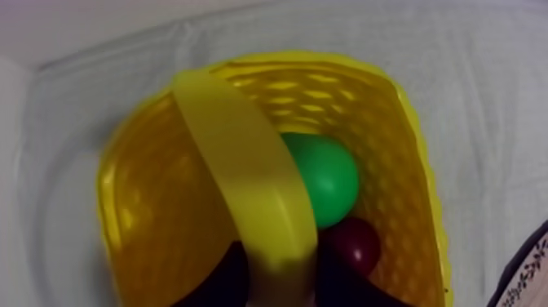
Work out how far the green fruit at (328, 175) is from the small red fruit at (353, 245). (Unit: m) That's roughly 0.055m.
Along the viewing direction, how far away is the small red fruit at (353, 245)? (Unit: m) It's roughly 0.219m from the lens.
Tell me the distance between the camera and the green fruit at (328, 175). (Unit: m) Roughly 0.222m from the viewpoint.
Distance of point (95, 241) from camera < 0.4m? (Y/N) Y.
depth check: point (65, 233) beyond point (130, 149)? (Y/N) Y.
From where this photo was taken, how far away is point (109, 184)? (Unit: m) The depth is 0.181m.
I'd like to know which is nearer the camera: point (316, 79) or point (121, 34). Closer: point (316, 79)
